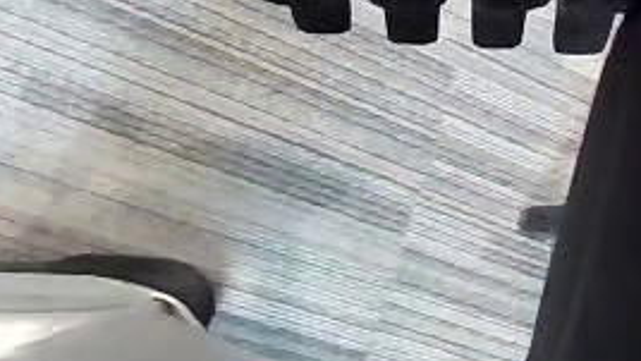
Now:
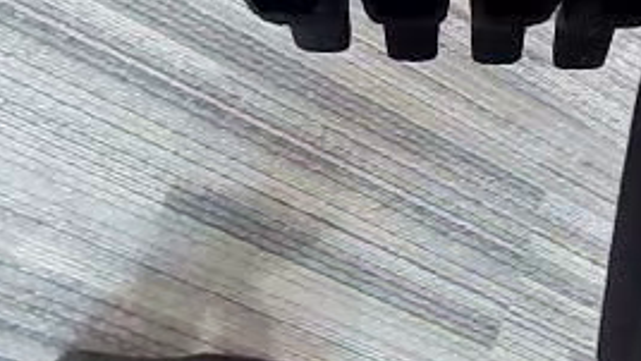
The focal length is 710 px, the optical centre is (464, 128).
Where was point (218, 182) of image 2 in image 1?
[79, 71]
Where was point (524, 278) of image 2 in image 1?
[436, 161]
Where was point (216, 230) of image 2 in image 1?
[84, 125]
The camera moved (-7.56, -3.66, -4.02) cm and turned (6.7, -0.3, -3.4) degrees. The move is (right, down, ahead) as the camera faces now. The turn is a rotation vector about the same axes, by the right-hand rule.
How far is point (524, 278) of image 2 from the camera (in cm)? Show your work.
Match in image 1: (436, 161)
Lens distortion: small
With the camera's turn undone = (436, 161) rotated by (-6.7, 0.3, 3.4) degrees = (435, 243)
Disparity in x = 435 - 524 = -89 px
Pixels from centre = 435 - 464 = -29 px
Depth = (focal length * move right - pixels from centre * move ahead) / disparity = (710 * (-7.56) - (-29) * (-4.02)) / (-89) = (-5367.6 - 116.58) / (-89) = -5484.18 / (-89) = 61.6 cm
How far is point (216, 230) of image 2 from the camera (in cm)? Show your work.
Match in image 1: (84, 125)
Lens distortion: small
With the camera's turn undone = (84, 125) rotated by (-6.7, 0.3, 3.4) degrees = (85, 186)
Disparity in x = 85 - 216 = -131 px
Pixels from centre = 85 - 464 = -379 px
Depth = (focal length * move right - pixels from centre * move ahead) / disparity = (710 * (-7.56) - (-379) * (-4.02)) / (-131) = (-5367.6 - 1523.58) / (-131) = -6891.18 / (-131) = 52.6 cm
